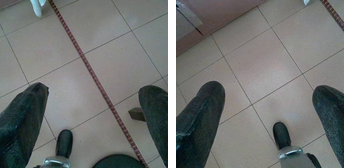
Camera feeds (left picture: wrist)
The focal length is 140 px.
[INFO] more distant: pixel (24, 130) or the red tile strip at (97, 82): the red tile strip at (97, 82)
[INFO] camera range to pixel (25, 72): 71 cm
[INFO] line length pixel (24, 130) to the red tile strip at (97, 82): 67 cm
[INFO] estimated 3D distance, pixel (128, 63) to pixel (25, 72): 55 cm
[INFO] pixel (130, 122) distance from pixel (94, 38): 48 cm
